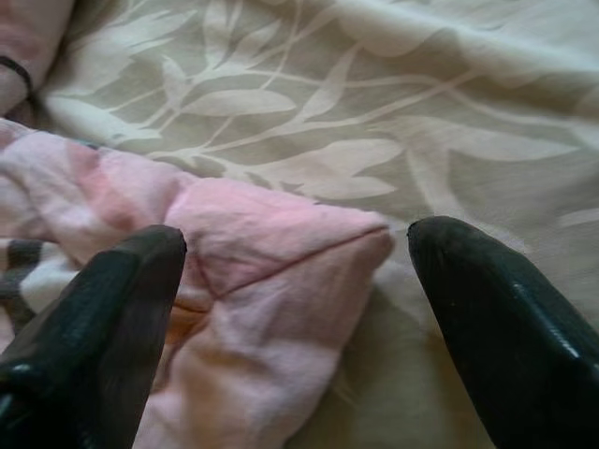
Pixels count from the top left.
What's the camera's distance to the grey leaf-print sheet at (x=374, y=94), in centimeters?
I'd estimate 13.4 centimeters.
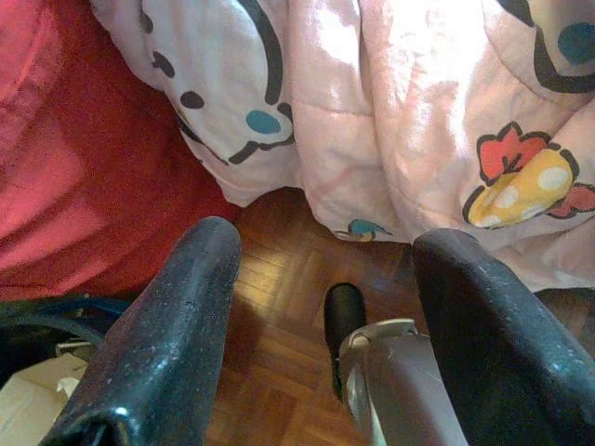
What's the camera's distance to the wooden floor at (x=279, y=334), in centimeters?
I'd estimate 65.1 centimeters.
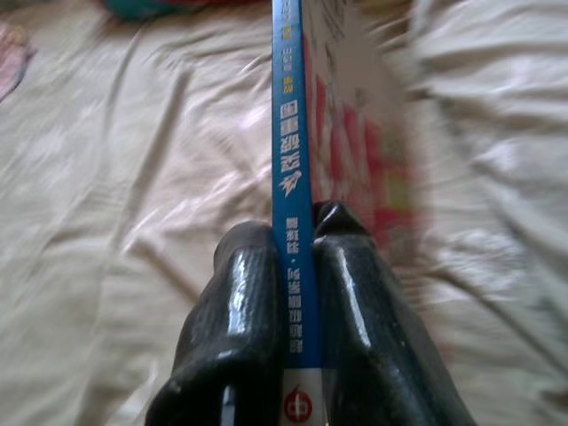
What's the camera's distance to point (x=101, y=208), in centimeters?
I'd estimate 48.6 centimeters.
